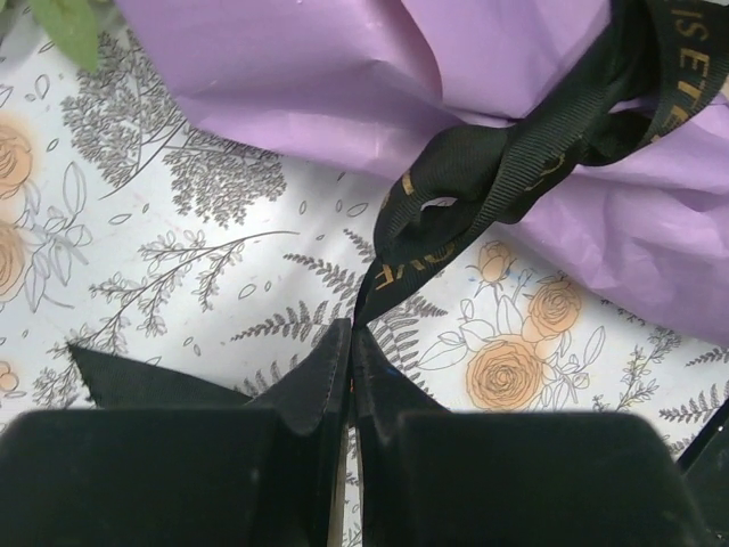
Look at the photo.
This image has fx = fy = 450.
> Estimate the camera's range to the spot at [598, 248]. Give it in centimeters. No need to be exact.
17
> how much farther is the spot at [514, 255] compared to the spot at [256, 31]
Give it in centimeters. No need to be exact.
9
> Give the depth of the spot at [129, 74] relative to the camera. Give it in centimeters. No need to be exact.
17
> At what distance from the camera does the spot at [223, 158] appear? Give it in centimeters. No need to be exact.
18
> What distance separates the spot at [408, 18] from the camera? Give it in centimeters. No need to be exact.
11
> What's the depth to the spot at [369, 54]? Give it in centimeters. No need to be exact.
11
